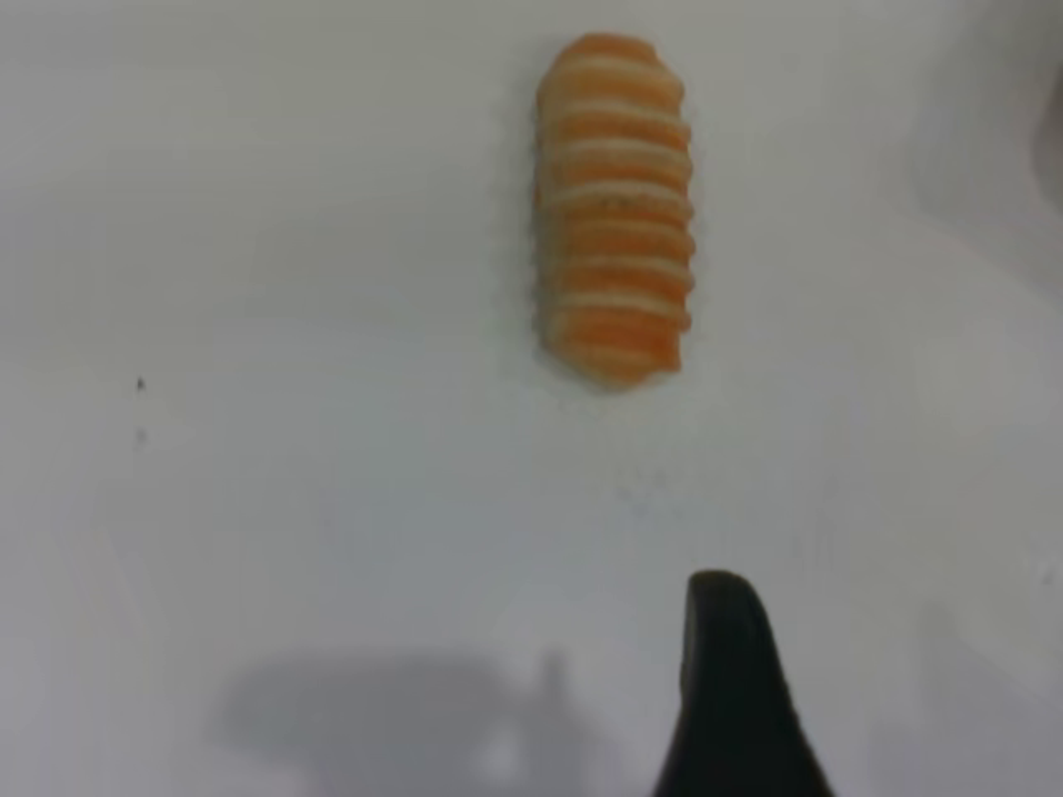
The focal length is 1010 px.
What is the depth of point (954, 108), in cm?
47.0
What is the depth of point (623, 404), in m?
0.39
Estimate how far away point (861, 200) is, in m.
0.44
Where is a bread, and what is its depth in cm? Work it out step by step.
Position in the image: (615, 208)
Opposite edges: (608, 35), (622, 386)
Size in pixels = √((622 − 608)² + (386 − 35)²) = 351 px
Physical size ≈ 13.8 cm
Distance = focal length × physical size / size in pixels = 1010 × 13.8 / 351 = 39.7 cm
